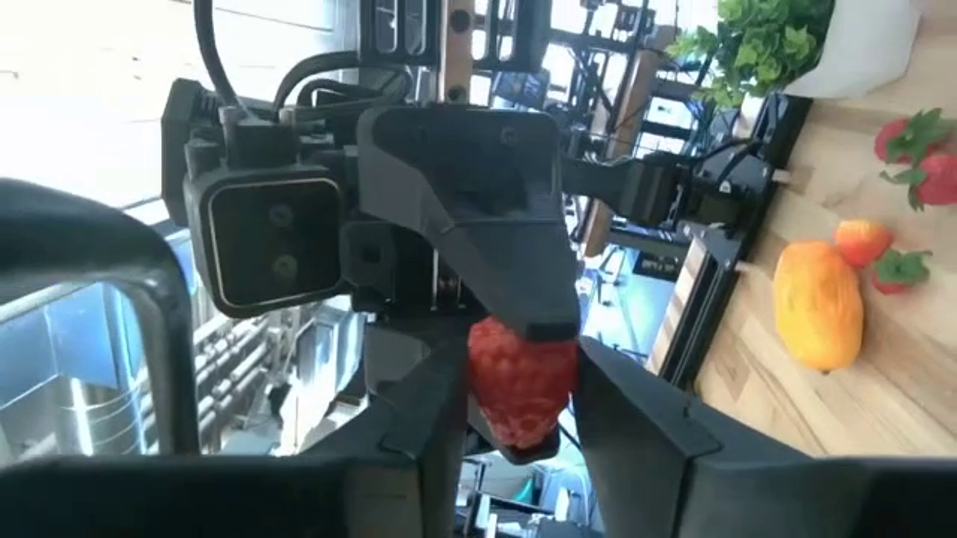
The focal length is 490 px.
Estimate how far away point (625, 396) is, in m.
0.075
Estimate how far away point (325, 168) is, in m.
0.160
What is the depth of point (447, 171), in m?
0.133
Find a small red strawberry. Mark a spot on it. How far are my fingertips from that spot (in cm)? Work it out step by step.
Where the fingertips would meet: at (526, 358), depth ≈ 11.0 cm
Small red strawberry: at (902, 271), depth ≈ 32.2 cm
Forward = object depth - fingertip depth = 32.2 - 11.0 = 21.2 cm
Right of the fingertips ≈ 27.3 cm
Down from the fingertips ≈ -2.1 cm
Distance = √(forward² + right² + down²) = √(21.2² + 27.3² + (-2.1)²) = 34.6 cm
